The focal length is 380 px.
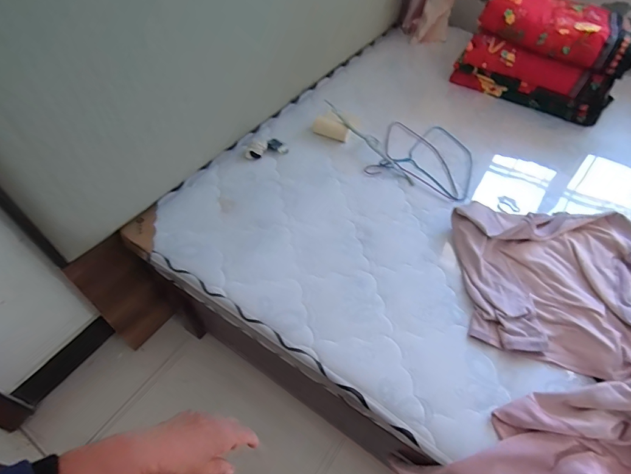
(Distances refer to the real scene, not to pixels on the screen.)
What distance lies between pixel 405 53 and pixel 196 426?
1691mm

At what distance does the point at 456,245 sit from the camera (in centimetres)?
95.8

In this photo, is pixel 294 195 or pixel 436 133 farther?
pixel 436 133

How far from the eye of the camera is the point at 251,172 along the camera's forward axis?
114.1 centimetres

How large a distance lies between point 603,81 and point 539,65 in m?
0.198

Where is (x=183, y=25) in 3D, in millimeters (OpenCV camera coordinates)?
(-429, -683, 1226)

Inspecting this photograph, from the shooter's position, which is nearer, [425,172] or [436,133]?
[425,172]

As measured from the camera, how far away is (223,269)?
3.072 ft

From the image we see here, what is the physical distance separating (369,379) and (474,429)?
21.1 centimetres

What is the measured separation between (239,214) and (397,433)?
2.150 feet

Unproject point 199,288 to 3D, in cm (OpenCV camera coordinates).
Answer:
(-27.2, 12.0, 88.8)

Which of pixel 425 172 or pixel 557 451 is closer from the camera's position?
pixel 557 451

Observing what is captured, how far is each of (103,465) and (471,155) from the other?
1204 millimetres

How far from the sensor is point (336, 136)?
123.0cm

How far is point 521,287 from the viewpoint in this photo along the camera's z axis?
2.887ft

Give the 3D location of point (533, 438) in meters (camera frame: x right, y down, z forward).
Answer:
(0.393, 0.363, 0.675)

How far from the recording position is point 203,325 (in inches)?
50.43

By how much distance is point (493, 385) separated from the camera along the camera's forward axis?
29.69 inches

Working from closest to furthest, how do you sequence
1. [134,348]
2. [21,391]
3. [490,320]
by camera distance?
[490,320] < [21,391] < [134,348]

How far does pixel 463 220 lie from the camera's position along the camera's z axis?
971 mm

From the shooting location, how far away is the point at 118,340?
1.253m

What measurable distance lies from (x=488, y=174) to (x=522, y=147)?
287 millimetres

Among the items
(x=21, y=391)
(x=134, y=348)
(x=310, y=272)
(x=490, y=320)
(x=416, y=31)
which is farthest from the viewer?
(x=416, y=31)
